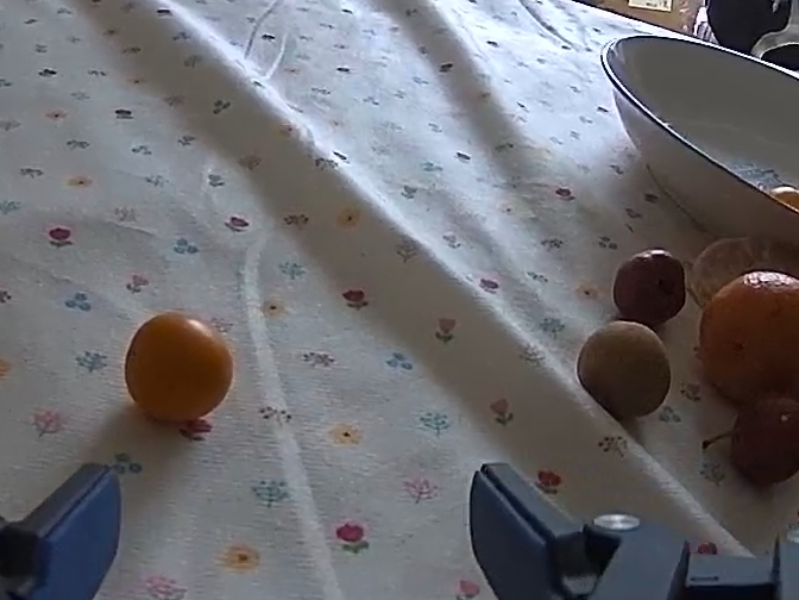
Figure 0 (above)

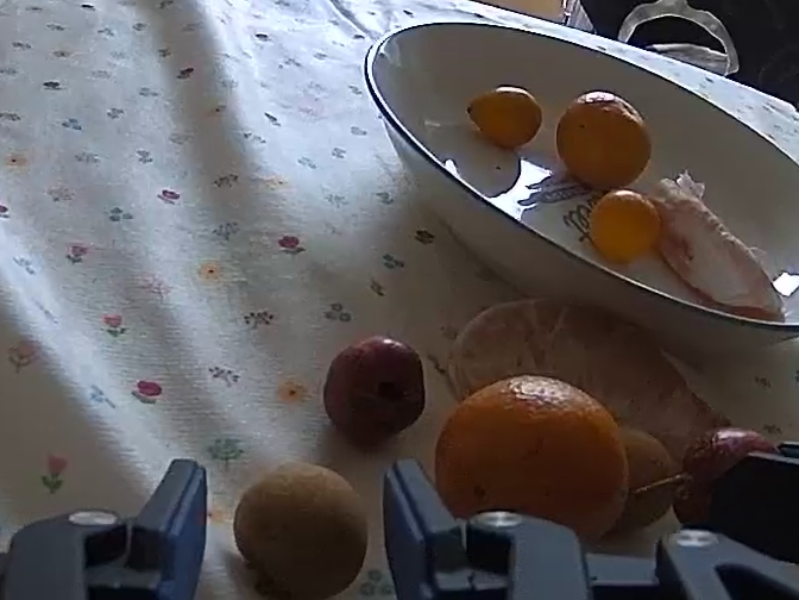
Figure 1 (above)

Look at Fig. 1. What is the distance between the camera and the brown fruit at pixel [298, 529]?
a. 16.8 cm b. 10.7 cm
a. 16.8 cm
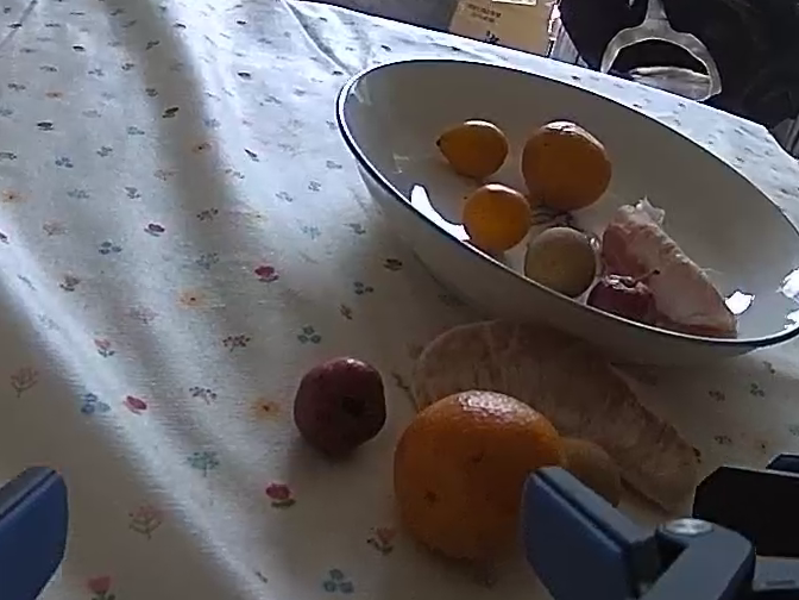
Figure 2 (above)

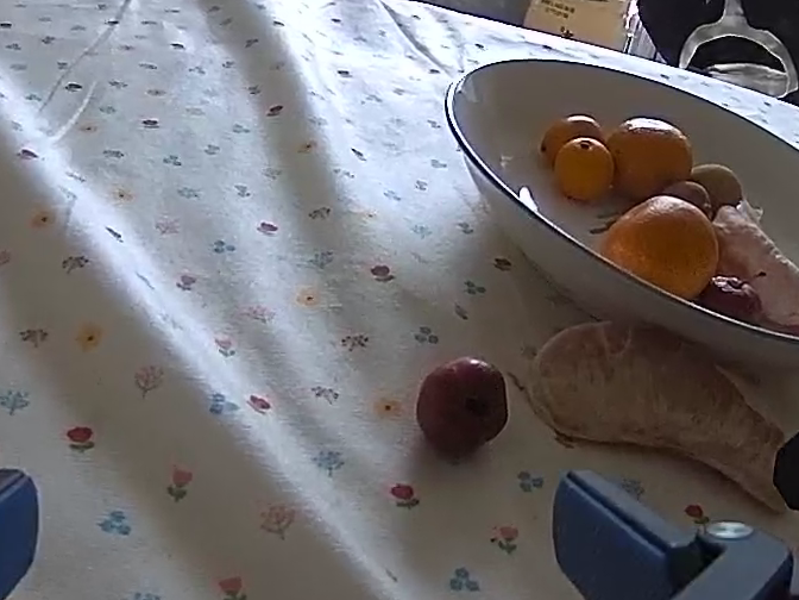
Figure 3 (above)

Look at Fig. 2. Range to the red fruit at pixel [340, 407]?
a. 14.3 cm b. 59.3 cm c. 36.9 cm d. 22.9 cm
d. 22.9 cm
